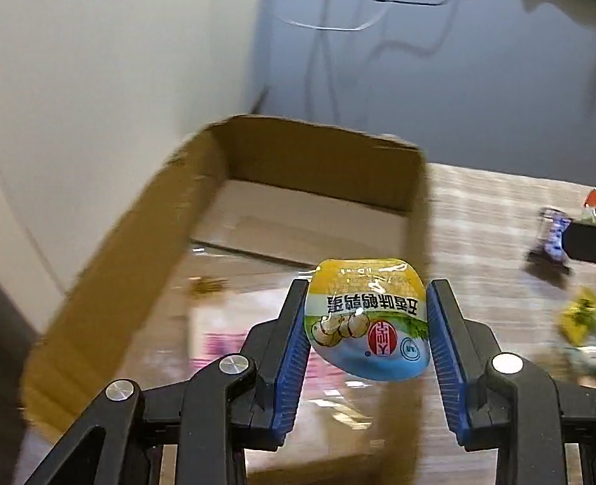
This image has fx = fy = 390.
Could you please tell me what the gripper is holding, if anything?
A small snack packet with Chinese writing
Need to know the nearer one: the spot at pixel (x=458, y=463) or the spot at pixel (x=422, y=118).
spot at pixel (x=458, y=463)
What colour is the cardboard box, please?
Brown
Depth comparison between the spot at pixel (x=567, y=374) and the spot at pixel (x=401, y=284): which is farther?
spot at pixel (x=567, y=374)
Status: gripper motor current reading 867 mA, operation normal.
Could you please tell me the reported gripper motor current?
867 mA
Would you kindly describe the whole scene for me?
A gripper with two dark fingers holds a small, colourful packet in front of an open cardboard box. The box has something white and pink inside it and sits on a pale checked surface. A few small wrapped items lie to the right, with a plain wall behind.
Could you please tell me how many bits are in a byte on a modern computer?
Eight bits
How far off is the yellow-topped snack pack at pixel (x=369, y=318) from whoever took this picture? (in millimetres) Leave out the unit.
106
